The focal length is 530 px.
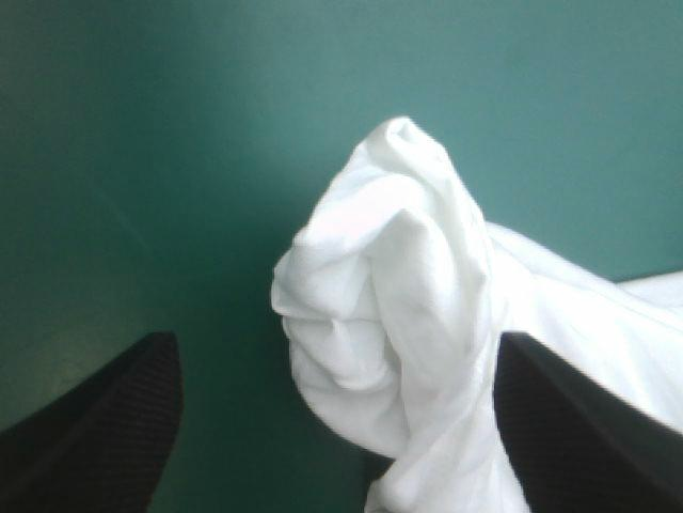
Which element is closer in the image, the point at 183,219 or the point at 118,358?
the point at 118,358

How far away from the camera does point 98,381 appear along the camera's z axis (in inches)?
3.65

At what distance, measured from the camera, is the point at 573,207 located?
192mm

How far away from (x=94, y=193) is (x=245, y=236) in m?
0.053

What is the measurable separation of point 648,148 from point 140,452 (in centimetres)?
19.0

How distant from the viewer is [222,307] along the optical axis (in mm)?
187

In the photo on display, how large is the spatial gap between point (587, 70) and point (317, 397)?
14.9 cm

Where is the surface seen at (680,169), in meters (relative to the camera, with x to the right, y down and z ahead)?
(0.125, -0.022, 0.194)

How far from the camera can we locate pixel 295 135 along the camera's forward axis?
0.610 feet

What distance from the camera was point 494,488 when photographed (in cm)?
18.5

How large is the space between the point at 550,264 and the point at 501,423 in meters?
0.090

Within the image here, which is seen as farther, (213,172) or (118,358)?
(213,172)

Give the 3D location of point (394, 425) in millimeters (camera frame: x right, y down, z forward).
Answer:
(19, 66, 178)

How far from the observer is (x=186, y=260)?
0.185m

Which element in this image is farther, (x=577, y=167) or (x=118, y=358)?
(x=577, y=167)

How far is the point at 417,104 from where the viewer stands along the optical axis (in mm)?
188

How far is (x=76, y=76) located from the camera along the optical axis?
181 mm

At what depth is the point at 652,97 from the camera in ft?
0.634

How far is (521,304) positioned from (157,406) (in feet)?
0.433

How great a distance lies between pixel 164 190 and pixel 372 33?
0.299 ft

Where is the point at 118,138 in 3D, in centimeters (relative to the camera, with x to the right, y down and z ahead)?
(-7.5, -3.2, 18.2)
